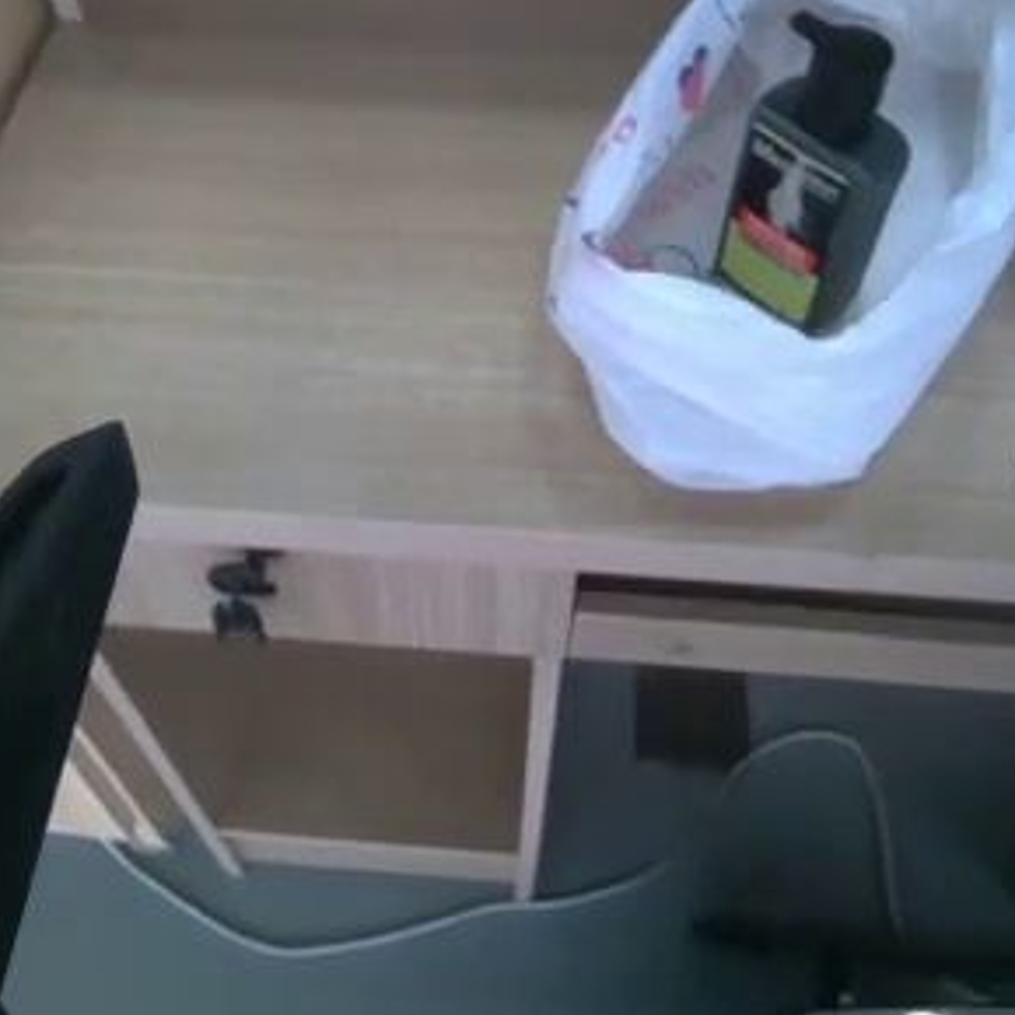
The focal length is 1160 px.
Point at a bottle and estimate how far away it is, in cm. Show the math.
Pixel: (824, 148)
Edge pixels: (747, 146), (890, 201)
Span in the image = sqrt((890 - 747)^2 + (201 - 146)^2) = 153 px
True span: about 6.3 cm
Depth = focal length * true span / span in the image = 1160 * 6.3 / 153 = 47.8 cm
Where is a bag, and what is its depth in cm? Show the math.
Pixel: (743, 407)
Edge pixels: (637, 78), (984, 295)
Span in the image = sqrt((984 - 637)^2 + (295 - 78)^2) = 409 px
True span: about 16.7 cm
Depth = focal length * true span / span in the image = 1160 * 16.7 / 409 = 47.4 cm
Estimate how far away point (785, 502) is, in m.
0.476
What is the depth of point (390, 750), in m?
1.028
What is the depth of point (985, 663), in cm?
55.6
